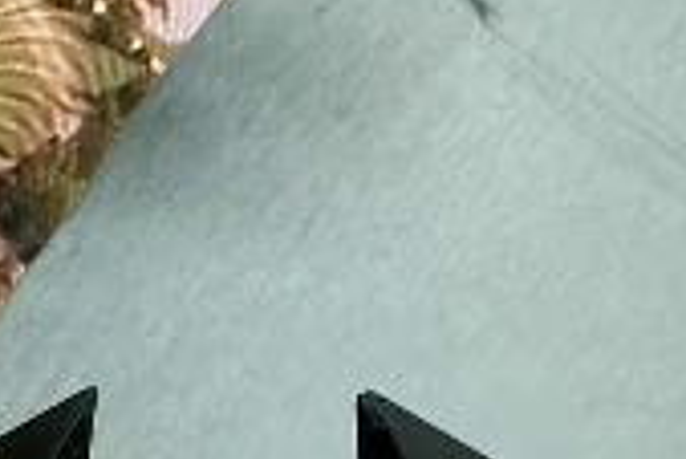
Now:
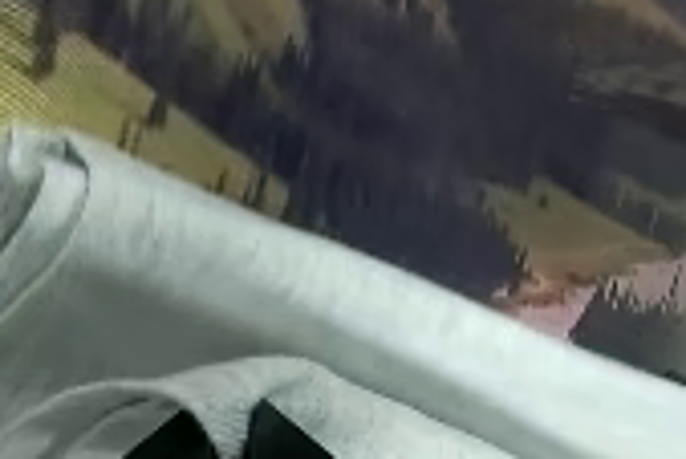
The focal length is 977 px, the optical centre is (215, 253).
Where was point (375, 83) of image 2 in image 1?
out of view
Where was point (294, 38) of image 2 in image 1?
out of view
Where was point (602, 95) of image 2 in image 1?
out of view
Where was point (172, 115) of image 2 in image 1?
out of view
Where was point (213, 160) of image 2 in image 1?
out of view
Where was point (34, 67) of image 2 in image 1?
out of view
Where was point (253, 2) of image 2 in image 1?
out of view
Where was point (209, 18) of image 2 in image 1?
out of view
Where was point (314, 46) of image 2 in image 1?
out of view
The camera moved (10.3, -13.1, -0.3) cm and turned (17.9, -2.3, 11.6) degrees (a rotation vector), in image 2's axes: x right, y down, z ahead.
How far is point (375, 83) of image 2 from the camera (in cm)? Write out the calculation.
In image 1: out of view, so can't triangulate
Depth by eye ≈ 30.4 cm
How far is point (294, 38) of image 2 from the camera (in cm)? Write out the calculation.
In image 1: out of view, so can't triangulate
Depth by eye ≈ 28.6 cm
